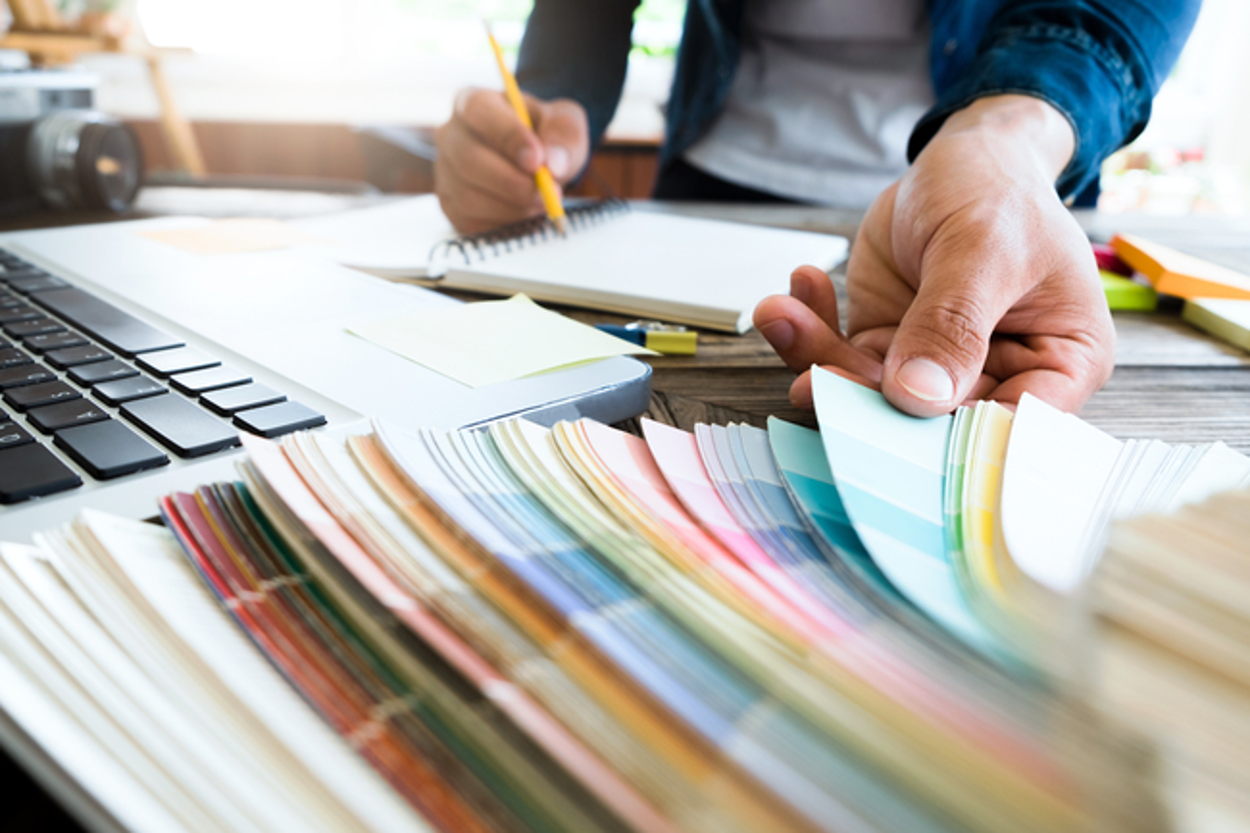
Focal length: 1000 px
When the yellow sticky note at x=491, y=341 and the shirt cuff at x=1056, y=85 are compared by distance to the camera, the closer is the yellow sticky note.
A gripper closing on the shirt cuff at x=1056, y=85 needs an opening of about 0.095 metres.
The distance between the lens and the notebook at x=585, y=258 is 0.483 metres.
